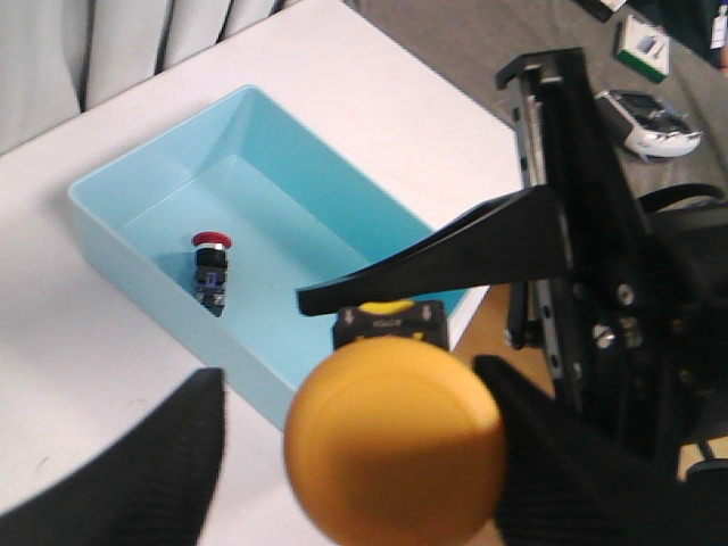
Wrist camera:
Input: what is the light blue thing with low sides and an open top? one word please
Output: box
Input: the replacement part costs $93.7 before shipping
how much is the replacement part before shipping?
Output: $93.7 before shipping
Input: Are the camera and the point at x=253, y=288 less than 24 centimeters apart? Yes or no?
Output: No
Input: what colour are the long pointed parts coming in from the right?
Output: they're black.
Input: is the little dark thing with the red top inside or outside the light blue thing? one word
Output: inside
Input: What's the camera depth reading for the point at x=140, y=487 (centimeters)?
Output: 7.4
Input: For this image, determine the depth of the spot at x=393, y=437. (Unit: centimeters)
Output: 9.0
